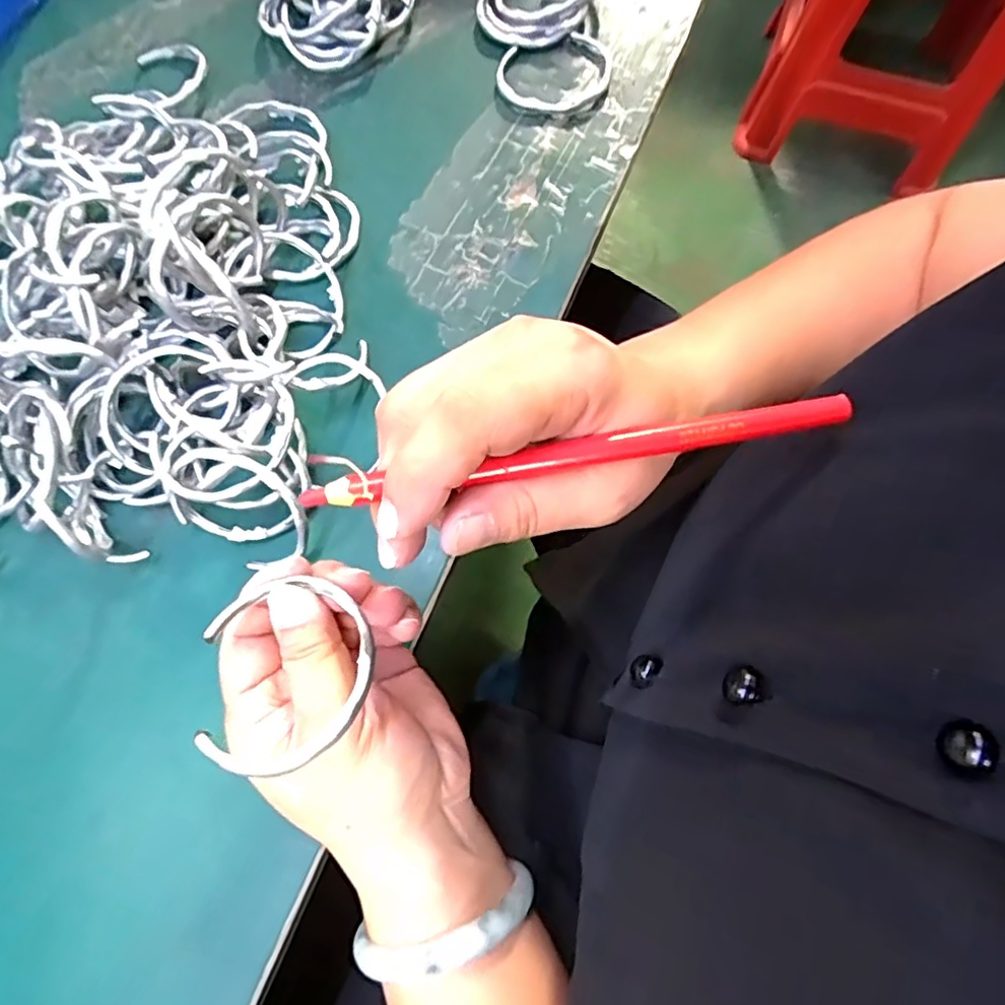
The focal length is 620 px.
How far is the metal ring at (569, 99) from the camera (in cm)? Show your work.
Edges: (496, 75), (611, 75)
Physical size ≈ 6.8 cm
Size in pixels = 611 − 496 = 115 px
Depth = focal length × physical size ÷ size in pixels = 620 × 6.8 ÷ 115 = 36.7 cm
